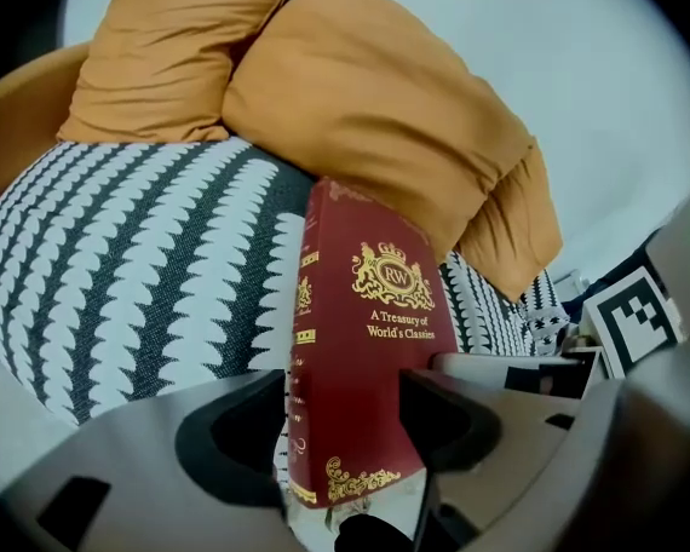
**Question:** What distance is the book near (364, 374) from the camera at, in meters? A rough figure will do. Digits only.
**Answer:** 0.11

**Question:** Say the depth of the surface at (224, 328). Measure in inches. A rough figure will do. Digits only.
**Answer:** 5

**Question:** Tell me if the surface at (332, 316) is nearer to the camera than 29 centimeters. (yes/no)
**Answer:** Yes.

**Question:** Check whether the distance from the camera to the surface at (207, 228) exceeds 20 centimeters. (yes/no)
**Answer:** No.

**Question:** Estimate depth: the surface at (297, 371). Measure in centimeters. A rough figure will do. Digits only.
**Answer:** 11

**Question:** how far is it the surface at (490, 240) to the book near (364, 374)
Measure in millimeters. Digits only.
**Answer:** 476

